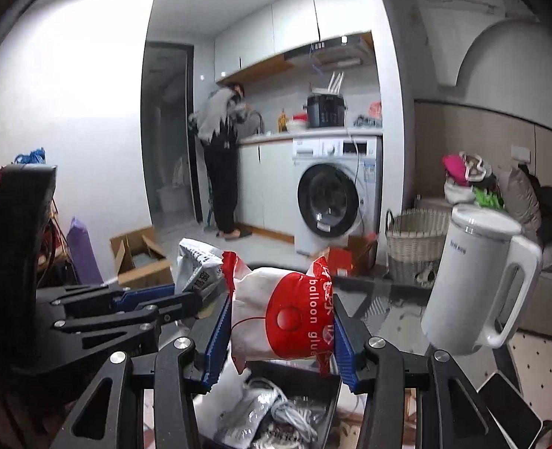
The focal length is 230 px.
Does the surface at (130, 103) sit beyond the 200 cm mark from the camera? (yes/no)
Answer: no
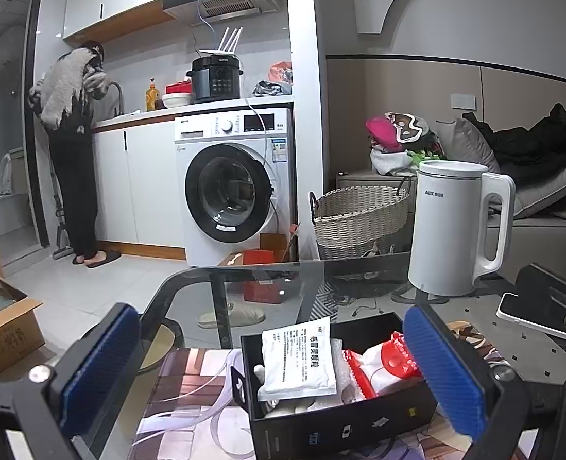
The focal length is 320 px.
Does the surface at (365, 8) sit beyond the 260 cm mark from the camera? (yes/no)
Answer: no
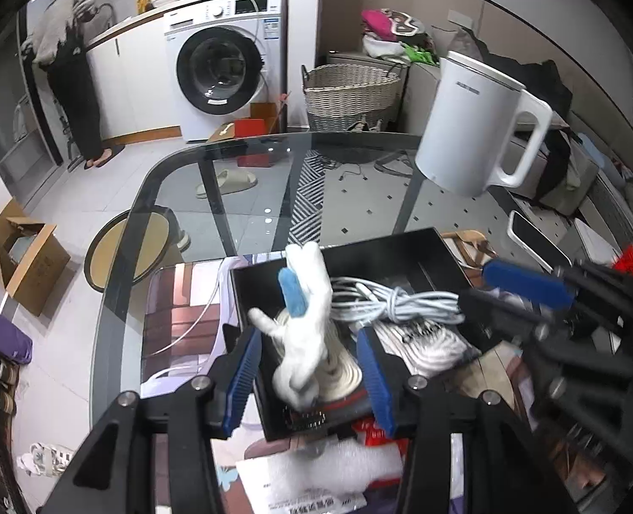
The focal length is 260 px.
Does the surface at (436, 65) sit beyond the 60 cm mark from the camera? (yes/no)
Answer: yes
